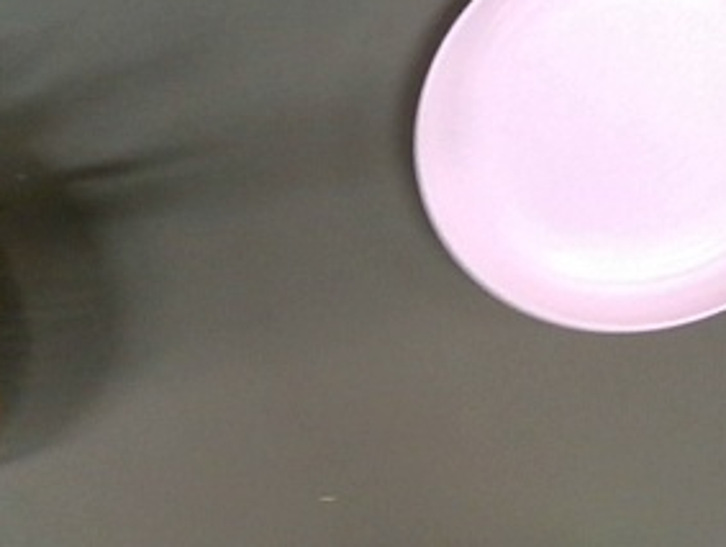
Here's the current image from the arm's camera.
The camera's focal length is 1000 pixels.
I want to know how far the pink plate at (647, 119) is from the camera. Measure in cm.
43.2
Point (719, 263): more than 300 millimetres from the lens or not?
yep
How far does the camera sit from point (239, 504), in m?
0.578
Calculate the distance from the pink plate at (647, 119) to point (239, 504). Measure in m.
0.316
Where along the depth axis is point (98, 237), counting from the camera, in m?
0.491
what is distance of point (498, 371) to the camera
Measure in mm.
520
